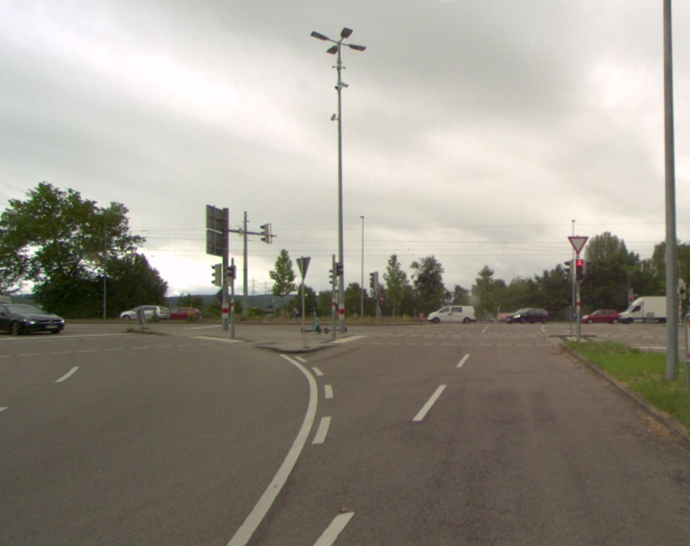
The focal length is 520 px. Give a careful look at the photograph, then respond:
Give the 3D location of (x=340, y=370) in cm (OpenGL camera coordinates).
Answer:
(4, -249, -1373)

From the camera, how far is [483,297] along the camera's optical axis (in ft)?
200

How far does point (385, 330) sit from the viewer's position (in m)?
29.3

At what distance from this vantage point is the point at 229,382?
12.6 m

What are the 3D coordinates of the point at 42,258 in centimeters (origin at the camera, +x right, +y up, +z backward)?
(-2875, 112, -6511)

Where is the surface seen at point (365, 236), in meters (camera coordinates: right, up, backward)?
(3.16, 4.22, -63.28)

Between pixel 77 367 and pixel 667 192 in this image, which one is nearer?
pixel 667 192

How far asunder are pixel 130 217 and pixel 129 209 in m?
1.80

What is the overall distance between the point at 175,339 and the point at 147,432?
1868 cm

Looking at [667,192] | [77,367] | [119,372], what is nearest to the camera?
[667,192]

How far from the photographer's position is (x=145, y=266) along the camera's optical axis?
215ft

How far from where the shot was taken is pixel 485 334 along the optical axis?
24474mm

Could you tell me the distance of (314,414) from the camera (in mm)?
8533

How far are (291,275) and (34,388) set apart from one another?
2003 inches

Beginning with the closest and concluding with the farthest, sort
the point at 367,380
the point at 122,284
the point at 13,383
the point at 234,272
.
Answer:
the point at 367,380 < the point at 13,383 < the point at 234,272 < the point at 122,284

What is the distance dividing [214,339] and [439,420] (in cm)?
1956

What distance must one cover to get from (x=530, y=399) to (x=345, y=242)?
742 inches

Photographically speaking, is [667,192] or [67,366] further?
[67,366]

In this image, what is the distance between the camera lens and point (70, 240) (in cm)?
7352

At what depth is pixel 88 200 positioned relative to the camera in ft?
223

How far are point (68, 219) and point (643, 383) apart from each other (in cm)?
7164

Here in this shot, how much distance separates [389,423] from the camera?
7449 mm
